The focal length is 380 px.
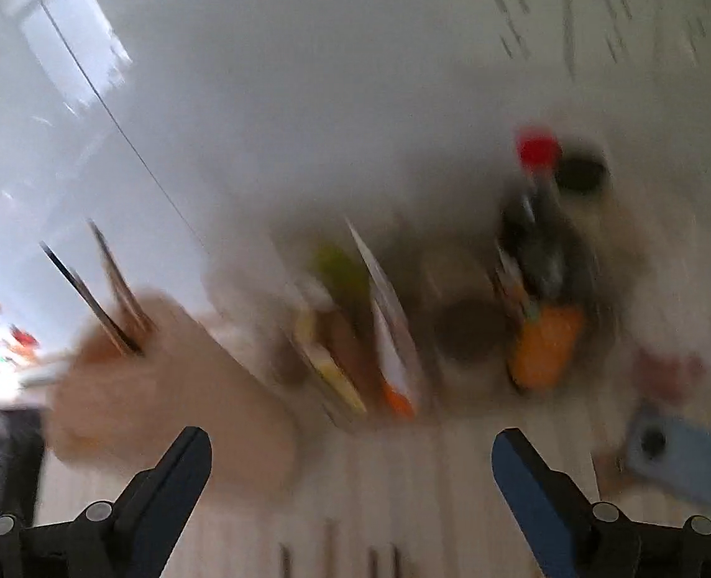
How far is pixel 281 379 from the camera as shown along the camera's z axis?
42.9cm

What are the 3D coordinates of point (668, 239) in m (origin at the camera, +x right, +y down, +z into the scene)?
(0.212, -0.040, 0.193)

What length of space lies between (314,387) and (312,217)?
0.637 ft

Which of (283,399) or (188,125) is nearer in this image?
(188,125)

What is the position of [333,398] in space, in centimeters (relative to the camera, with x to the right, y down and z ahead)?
(-2.5, 12.2, 41.5)

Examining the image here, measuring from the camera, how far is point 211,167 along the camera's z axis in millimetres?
306

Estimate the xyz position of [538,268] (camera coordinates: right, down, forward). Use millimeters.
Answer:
(122, -16, 235)

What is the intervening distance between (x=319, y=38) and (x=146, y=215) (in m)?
0.235

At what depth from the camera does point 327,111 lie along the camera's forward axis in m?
0.275

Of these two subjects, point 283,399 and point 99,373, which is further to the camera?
point 283,399

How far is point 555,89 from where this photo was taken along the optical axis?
0.247 metres

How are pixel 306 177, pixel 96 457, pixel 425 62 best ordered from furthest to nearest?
pixel 306 177 → pixel 425 62 → pixel 96 457

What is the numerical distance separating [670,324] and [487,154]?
0.663 feet

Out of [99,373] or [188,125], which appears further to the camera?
[188,125]

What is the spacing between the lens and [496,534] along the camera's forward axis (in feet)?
0.832

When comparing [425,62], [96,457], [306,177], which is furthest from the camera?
[306,177]

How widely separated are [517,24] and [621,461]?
37.0 centimetres

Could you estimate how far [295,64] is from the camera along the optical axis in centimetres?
24.4

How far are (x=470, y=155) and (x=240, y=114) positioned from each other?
0.193 meters

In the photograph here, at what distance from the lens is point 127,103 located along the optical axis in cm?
24.6

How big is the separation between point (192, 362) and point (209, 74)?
0.215 m

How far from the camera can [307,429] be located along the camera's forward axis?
0.394m

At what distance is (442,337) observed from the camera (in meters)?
0.291
